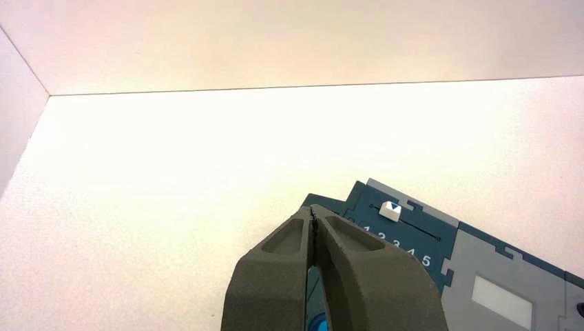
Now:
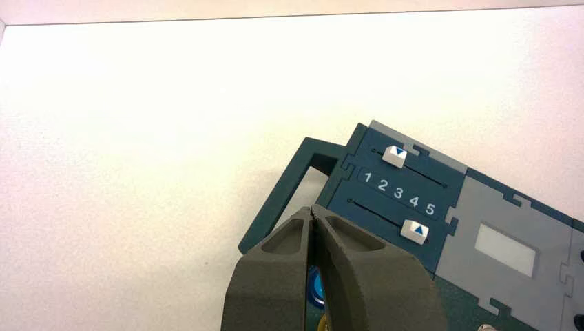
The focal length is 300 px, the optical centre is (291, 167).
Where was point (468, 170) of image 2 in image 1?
[460, 224]
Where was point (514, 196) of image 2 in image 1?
[505, 248]
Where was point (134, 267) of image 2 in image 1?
[142, 319]
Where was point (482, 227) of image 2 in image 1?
[477, 279]
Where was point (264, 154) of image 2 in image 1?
[270, 210]
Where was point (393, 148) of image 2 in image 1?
[388, 203]
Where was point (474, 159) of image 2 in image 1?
[467, 214]
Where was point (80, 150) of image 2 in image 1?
[100, 204]
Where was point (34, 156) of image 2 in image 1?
[58, 209]
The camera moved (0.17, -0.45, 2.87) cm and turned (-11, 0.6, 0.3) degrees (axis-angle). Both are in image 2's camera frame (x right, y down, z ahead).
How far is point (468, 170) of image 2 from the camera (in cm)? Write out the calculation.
Same point in image 1: (460, 224)
Lens distortion: small
Corrected for the turn = (460, 224) rotated by (11, -0.6, -0.3) degrees = (453, 165)
Disparity in x = 453 - 468 = -15 px
Pixels from centre = 453 - 291 = 162 px
Depth = (focal length * move right - pixels from centre * move ahead) / disparity = (300 * 0.17 - 162 * 2.87) / (-15) = (51 - 464.94) / (-15) = -413.94 / (-15) = 27.6 cm
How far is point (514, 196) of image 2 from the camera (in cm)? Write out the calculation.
Same point in image 1: (505, 248)
Lens distortion: small
Corrected for the turn = (505, 248) rotated by (11, -0.6, -0.3) degrees = (494, 187)
Disparity in x = 494 - 514 = -20 px
Pixels from centre = 494 - 291 = 203 px
Depth = (focal length * move right - pixels from centre * move ahead) / disparity = (300 * 0.17 - 203 * 2.87) / (-20) = (51 - 582.61) / (-20) = -531.61 / (-20) = 26.6 cm
